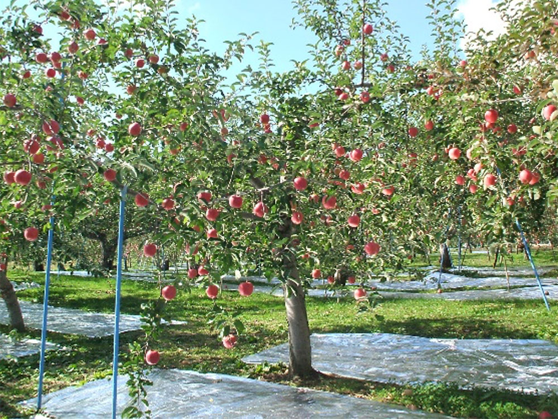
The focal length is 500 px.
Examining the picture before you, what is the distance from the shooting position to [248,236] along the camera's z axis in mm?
3955

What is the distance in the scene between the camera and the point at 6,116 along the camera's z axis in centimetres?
324

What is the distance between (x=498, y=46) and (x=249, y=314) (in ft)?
25.0

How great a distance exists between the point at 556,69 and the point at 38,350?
265 inches

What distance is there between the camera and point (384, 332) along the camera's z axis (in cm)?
737

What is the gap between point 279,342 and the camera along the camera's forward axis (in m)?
7.09

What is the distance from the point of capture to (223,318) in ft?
9.37

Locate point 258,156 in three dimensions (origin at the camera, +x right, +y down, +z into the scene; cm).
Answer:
(-13, -33, 314)

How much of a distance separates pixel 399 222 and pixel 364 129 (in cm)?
114

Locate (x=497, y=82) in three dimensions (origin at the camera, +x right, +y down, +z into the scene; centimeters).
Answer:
(155, -90, 354)

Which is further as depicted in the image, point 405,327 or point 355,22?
point 405,327

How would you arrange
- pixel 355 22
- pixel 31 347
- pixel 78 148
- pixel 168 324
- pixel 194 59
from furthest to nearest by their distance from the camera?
pixel 168 324
pixel 31 347
pixel 355 22
pixel 194 59
pixel 78 148

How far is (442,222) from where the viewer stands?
21.9 feet

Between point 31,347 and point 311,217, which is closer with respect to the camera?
point 311,217

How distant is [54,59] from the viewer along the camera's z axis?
3.44 meters

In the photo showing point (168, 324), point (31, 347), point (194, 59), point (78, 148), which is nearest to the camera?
point (78, 148)

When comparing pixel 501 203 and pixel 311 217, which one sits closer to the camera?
pixel 501 203

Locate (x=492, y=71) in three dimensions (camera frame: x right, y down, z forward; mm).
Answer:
(1427, -917, 3334)

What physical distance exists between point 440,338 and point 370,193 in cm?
401

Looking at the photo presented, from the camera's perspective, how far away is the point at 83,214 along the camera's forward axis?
288 centimetres

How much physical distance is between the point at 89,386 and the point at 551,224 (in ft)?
32.7

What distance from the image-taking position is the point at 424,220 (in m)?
4.05

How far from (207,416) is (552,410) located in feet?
8.52
